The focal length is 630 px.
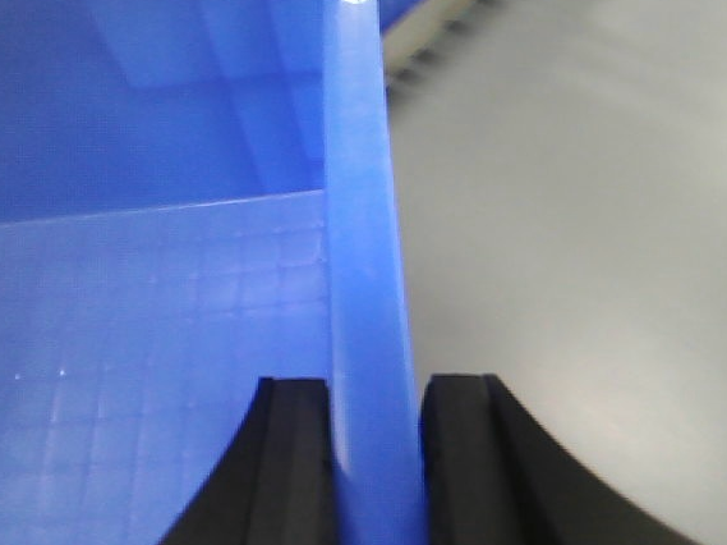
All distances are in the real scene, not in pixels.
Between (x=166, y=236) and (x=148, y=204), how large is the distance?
0.79 inches

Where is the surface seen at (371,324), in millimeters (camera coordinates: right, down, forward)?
(2, 11, 130)

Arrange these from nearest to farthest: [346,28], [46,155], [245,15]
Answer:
[346,28]
[245,15]
[46,155]

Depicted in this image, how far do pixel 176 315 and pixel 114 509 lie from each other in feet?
0.29

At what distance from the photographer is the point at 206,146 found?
0.30 m

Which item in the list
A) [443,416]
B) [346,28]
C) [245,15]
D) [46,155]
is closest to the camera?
[443,416]

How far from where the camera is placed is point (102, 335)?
12.11 inches

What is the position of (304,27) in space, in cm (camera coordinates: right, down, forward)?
(-2.2, -9.3, 23.9)

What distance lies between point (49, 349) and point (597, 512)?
290 mm

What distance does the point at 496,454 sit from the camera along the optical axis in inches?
3.86

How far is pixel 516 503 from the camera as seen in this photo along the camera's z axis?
8.8 centimetres

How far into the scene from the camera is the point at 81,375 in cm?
29.9

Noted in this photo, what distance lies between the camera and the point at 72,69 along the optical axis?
25.6 centimetres

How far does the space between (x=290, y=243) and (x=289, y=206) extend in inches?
0.89

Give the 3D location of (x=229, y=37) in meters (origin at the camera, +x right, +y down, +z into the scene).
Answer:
(-0.052, -0.092, 0.245)

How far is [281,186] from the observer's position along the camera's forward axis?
1.082ft

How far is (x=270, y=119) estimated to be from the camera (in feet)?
0.93

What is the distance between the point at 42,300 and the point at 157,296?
0.06 metres

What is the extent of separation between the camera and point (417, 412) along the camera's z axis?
0.12 metres

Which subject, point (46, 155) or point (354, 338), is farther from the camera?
point (46, 155)

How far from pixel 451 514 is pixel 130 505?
0.22m

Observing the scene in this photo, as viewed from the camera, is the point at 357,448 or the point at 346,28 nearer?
the point at 357,448

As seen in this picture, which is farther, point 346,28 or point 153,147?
point 153,147
